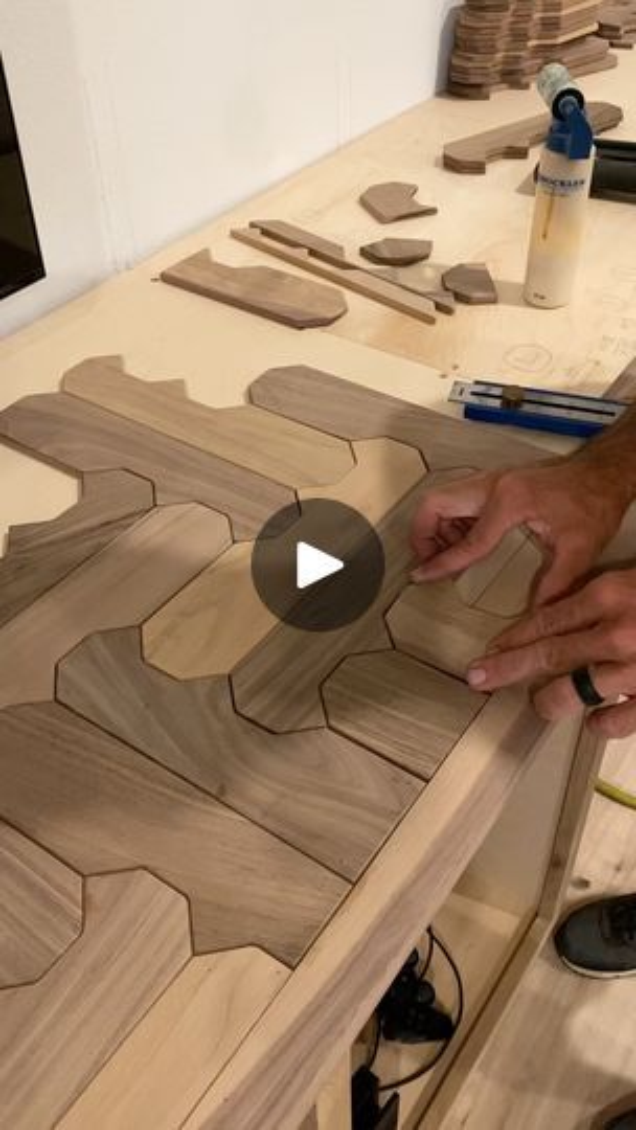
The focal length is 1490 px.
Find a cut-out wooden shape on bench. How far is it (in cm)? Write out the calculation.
Location: (241, 754)
Endpoints: (65, 662), (388, 833)
Span in pixels = √((388 - 65)² + (833 - 662)²) = 365 px
Real span ≈ 24.6 cm
Depth = focal length · real span / span in pixels = 1490 · 24.6 / 365 = 100.4 cm
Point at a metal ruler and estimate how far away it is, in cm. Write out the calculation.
Location: (536, 409)
Endpoints: (448, 398), (618, 417)
Span in pixels = √((618 - 448)² + (417 - 398)²) = 171 px
Real span ≈ 14.8 cm
Depth = focal length · real span / span in pixels = 1490 · 14.8 / 171 = 129.0 cm
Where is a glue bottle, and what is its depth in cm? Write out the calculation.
Location: (559, 193)
Endpoints: (551, 308), (565, 70)
Span in pixels = √((565 - 551)² + (308 - 70)²) = 238 px
Real span ≈ 22.9 cm
Depth = focal length · real span / span in pixels = 1490 · 22.9 / 238 = 143.4 cm
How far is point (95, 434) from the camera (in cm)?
126.8
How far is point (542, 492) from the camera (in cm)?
114.4
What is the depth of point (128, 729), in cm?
101.7
